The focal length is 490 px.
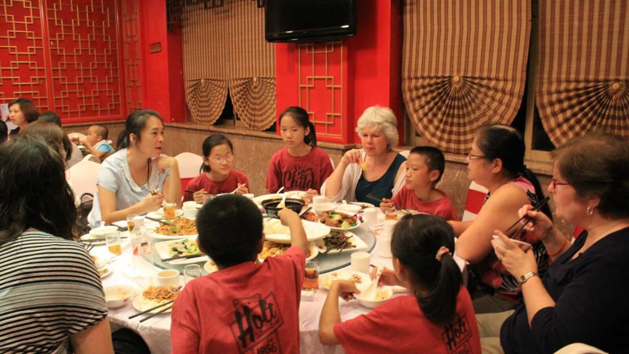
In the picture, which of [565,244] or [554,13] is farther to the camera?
[554,13]

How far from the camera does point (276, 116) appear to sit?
5422mm

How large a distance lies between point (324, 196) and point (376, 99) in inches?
63.1

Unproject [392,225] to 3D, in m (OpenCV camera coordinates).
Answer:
(0.35, 0.22, 2.20)

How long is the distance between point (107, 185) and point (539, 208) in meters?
2.36

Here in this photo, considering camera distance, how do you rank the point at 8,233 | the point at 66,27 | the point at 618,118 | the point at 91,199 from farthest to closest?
the point at 66,27 → the point at 91,199 → the point at 618,118 → the point at 8,233

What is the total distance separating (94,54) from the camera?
7.35 meters

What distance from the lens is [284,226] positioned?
217 cm

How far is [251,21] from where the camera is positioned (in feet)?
18.3

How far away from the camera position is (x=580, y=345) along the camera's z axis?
1.14 metres

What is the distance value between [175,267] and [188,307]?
0.66 metres

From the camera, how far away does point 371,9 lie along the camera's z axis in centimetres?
426

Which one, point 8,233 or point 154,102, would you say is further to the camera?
point 154,102

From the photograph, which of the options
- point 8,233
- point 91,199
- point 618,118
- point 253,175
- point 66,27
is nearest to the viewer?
point 8,233

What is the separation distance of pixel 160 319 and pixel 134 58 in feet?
22.0

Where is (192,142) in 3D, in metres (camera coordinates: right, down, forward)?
(-1.68, -0.47, 6.70)

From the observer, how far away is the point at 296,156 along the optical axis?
142 inches

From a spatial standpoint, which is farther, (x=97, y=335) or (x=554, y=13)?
(x=554, y=13)

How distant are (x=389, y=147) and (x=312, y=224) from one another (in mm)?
1282

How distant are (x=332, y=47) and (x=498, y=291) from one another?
9.89 ft

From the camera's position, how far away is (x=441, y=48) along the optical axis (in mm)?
3883

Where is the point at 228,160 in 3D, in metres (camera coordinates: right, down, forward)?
(-0.58, -0.11, 3.25)

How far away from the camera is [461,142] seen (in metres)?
3.85
